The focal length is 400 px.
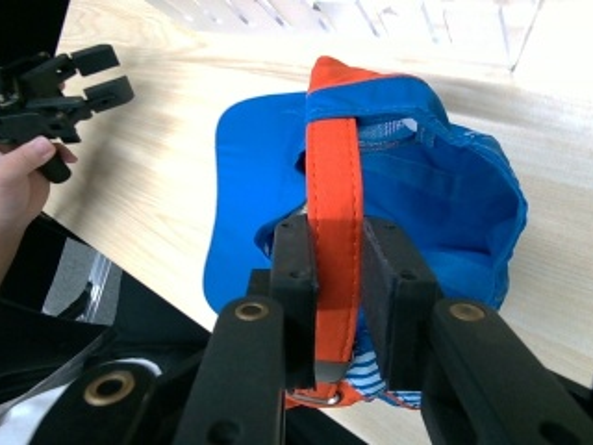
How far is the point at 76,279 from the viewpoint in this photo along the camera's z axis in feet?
4.590

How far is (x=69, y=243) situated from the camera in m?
1.443

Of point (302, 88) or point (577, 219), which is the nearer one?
point (577, 219)

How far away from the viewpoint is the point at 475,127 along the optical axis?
24.3cm

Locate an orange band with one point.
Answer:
(334, 195)

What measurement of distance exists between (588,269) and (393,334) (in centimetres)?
18.5

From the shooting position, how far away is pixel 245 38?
1.171 ft

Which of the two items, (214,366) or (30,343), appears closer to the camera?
(214,366)

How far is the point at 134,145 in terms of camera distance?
1.413ft

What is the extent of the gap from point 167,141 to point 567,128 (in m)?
0.334

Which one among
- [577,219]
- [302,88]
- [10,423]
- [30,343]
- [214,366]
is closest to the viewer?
[214,366]

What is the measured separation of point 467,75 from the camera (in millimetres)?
247

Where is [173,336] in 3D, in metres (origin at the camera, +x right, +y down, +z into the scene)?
(-0.145, 0.135, 0.474)

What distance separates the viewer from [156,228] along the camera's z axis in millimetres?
398

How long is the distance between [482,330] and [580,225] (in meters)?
0.188

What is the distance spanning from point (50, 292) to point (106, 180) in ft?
4.188

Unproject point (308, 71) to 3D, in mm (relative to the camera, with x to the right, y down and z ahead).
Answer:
(10, -119, 316)

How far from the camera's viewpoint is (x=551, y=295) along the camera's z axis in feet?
0.702
